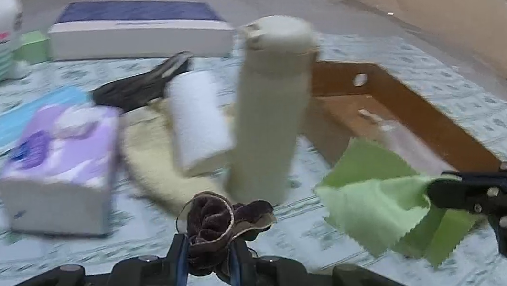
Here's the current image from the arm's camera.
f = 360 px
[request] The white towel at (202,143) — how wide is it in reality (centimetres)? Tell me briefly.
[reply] Somewhere near 5.8cm.
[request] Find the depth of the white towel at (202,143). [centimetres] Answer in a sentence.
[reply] The depth is 34.5cm.
